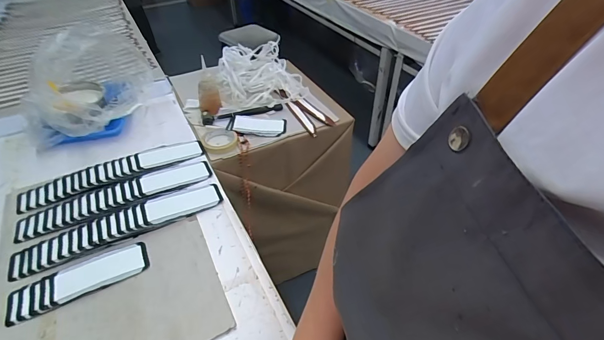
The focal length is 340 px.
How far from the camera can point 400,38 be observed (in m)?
1.510

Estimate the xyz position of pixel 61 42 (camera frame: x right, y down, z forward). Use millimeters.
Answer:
(-664, -353, 943)

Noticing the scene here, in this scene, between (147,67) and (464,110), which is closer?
(464,110)

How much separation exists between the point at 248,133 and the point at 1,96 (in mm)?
887

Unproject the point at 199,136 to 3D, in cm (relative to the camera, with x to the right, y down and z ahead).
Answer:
(-28.7, -9.3, 95.5)

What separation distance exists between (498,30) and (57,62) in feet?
3.429

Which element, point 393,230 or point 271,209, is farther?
point 271,209

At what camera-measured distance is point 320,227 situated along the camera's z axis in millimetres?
1236

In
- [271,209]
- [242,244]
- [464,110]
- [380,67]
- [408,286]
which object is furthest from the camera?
[380,67]

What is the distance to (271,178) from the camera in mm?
998

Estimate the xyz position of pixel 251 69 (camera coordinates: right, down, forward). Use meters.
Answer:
(-0.164, -0.327, 1.113)

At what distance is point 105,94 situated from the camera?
3.279 feet

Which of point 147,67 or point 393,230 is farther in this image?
point 147,67

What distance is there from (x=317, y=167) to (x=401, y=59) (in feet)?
2.770

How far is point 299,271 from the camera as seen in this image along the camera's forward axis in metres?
1.376

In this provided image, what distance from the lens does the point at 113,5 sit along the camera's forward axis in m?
1.918

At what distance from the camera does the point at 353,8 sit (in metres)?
1.721

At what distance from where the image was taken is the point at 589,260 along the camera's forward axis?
130mm

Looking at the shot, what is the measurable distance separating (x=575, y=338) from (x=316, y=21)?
216.7 centimetres

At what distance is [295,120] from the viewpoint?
99.9cm

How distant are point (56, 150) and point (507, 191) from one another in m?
1.033

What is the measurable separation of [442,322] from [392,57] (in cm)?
159.2

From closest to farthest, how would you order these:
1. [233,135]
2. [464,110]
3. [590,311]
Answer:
1. [590,311]
2. [464,110]
3. [233,135]
